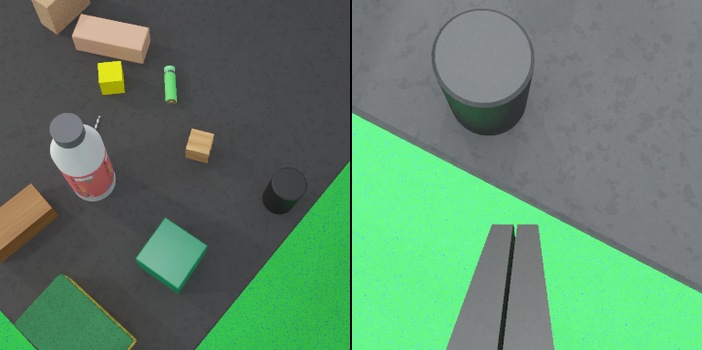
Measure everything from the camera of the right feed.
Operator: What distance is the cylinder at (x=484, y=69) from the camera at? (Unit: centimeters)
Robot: 15.6 cm
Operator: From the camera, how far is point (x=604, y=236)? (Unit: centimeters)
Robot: 21.1 cm
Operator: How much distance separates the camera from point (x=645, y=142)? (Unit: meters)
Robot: 0.216 m
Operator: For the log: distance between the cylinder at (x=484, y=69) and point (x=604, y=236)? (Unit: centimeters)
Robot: 10.3 cm
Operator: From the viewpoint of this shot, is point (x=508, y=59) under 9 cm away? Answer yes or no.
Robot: no
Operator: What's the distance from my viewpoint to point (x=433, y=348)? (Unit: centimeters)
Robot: 95.7 cm
